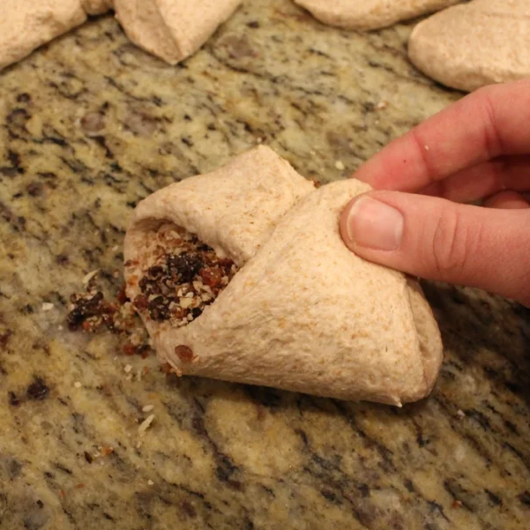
Of the point at x=294, y=370 and the point at x=81, y=66, the one with the larger depth is the point at x=81, y=66.
Between the whole wheat dough seen at x=289, y=290 and the point at x=131, y=127, the one closer to the camera is the whole wheat dough seen at x=289, y=290.
In camera coordinates, the point at x=38, y=392 has a depth of 0.260 m.
Going straight from the whole wheat dough seen at x=289, y=290 to the point at x=38, y=392 covers 0.092 m.
Straight-line distance, the point at x=294, y=370 to the point at x=81, y=66: 0.149 m.
